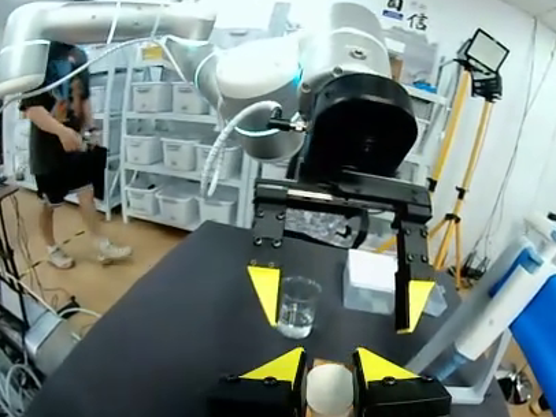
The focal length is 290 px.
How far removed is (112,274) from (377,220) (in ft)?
6.30

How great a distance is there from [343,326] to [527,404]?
60.86 inches

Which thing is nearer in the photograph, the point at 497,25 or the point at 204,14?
the point at 204,14

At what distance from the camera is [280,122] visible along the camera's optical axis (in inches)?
9.66

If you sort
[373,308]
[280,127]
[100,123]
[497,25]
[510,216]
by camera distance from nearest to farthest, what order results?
[280,127] → [373,308] → [497,25] → [510,216] → [100,123]

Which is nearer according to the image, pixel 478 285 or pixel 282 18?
pixel 478 285

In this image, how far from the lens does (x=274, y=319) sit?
0.540ft

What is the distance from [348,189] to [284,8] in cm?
187.3

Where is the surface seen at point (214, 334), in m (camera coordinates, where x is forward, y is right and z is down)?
(0.417, -0.107, 0.192)

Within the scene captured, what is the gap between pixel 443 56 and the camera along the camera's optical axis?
1794mm

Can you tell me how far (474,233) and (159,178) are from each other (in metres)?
2.87

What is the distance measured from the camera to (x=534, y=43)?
1459 millimetres

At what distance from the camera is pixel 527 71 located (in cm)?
157.3

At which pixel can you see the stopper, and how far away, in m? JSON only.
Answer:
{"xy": [329, 393], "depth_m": 0.077}

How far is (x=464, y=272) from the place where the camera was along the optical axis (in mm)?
2152

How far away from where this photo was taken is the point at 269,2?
2.00 meters

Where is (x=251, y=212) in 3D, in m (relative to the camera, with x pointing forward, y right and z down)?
(2.049, -0.190, 0.026)

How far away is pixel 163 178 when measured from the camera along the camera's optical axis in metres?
2.48
